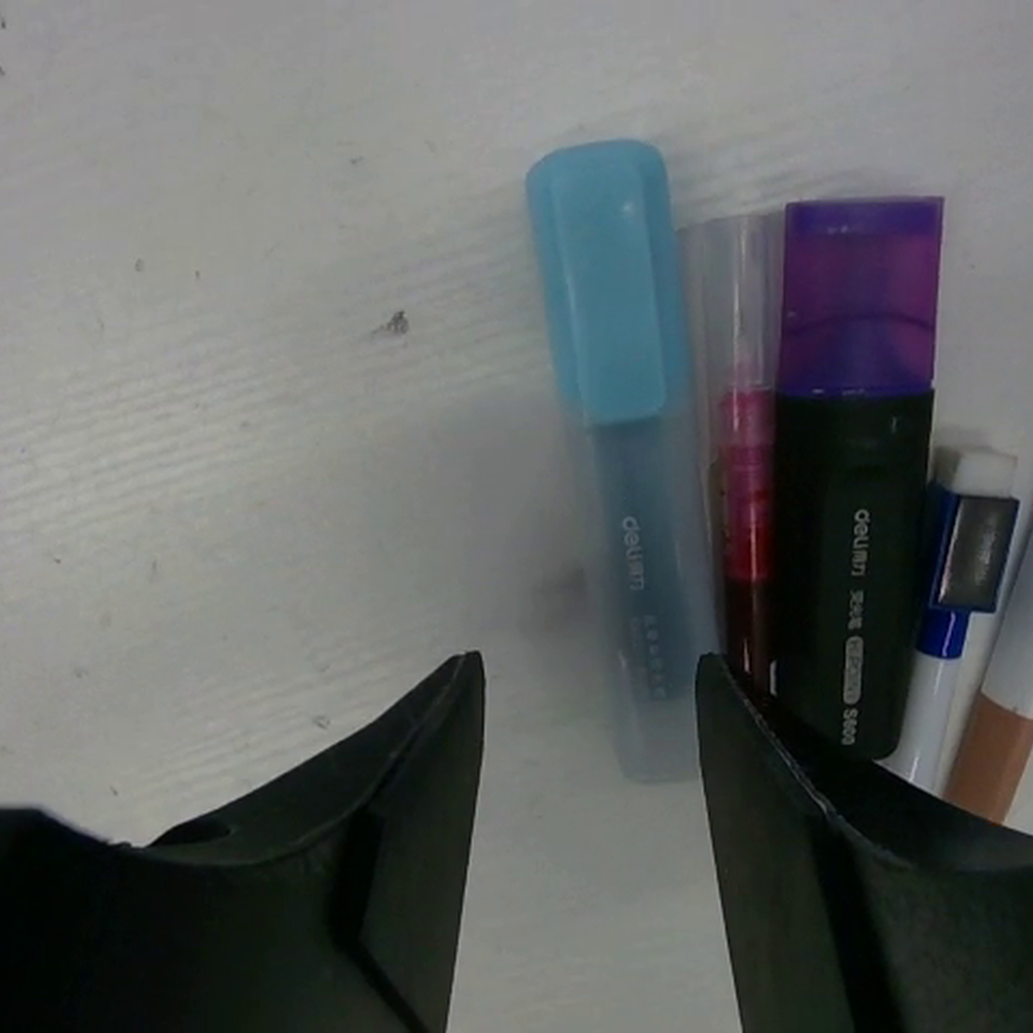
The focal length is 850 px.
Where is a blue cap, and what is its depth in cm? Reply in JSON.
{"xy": [595, 194], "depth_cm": 13.5}
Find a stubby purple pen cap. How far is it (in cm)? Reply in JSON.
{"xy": [859, 332], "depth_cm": 14.2}
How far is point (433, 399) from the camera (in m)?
0.158
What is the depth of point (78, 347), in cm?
15.6
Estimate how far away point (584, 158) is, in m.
0.135
